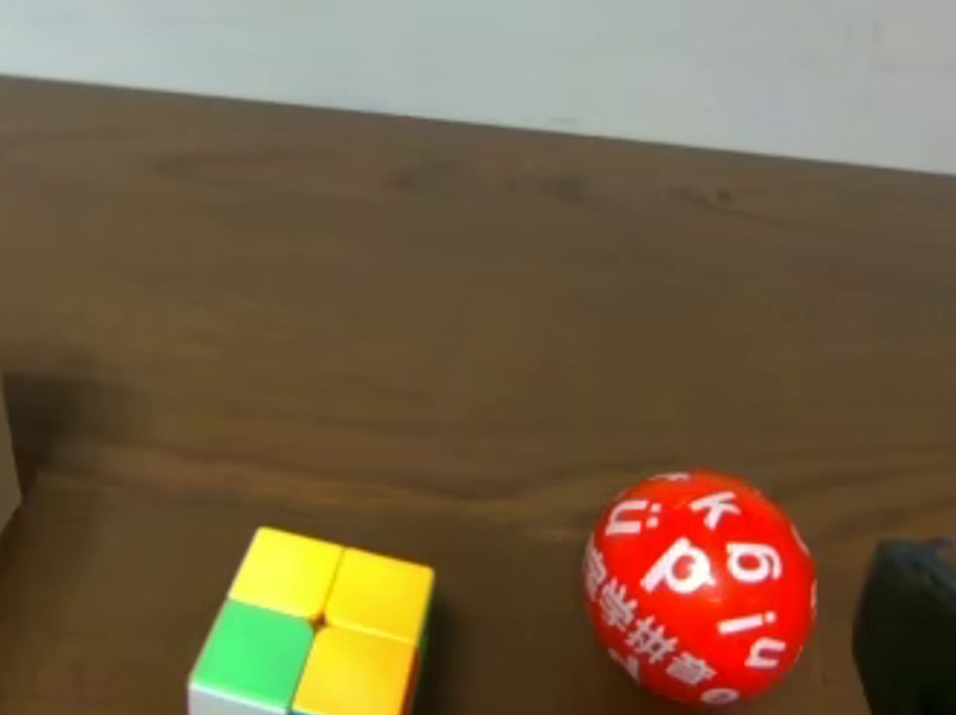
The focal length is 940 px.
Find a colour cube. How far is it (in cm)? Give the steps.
Location: (308, 667)
Edges: (204, 651), (411, 693)
Size in pixels = √((411 − 204)² + (693 − 651)²) = 211 px
Actual size ≈ 4.9 cm
Depth = focal length × actual size ÷ size in pixels = 940 × 4.9 ÷ 211 = 21.8 cm
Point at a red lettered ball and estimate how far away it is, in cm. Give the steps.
Location: (702, 594)
Edges: (621, 664), (779, 506)
Size in pixels = √((779 − 621)² + (664 − 506)²) = 223 px
Actual size ≈ 6.1 cm
Depth = focal length × actual size ÷ size in pixels = 940 × 6.1 ÷ 223 = 25.7 cm
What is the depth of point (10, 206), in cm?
47.3
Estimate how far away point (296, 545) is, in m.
0.247
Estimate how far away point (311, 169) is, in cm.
53.8
